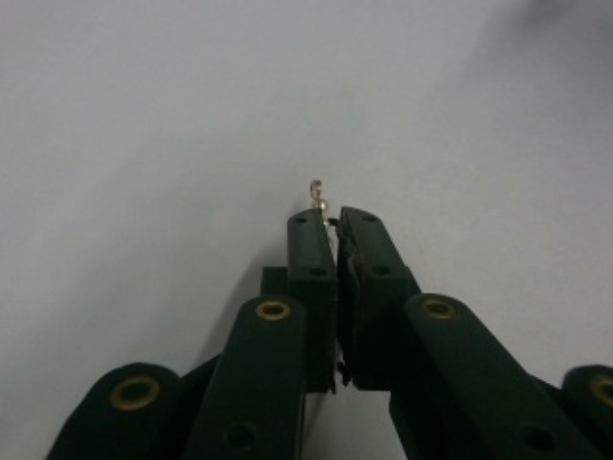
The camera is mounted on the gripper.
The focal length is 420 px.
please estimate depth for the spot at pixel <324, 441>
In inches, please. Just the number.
3.7
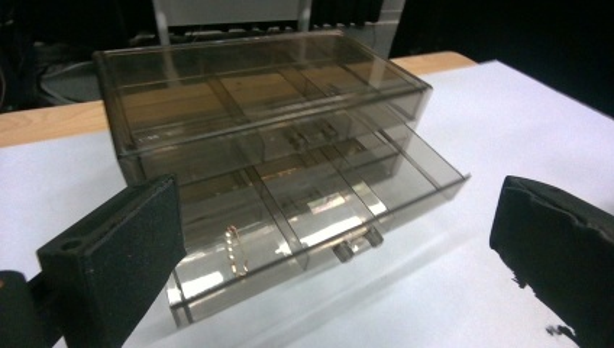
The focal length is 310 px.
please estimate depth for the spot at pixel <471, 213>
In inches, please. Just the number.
11.8
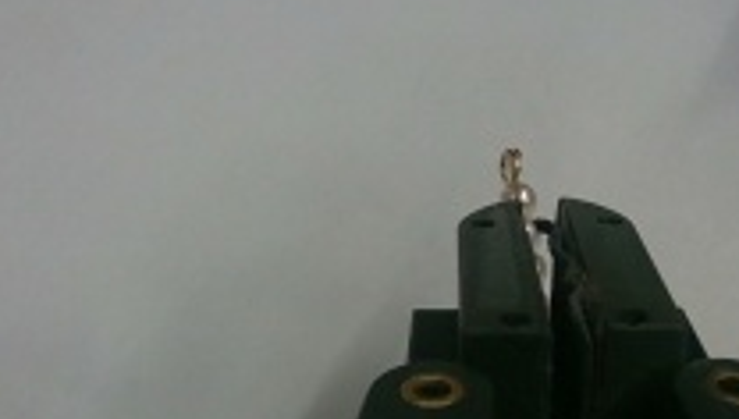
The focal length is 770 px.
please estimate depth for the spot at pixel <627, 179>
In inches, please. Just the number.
6.9
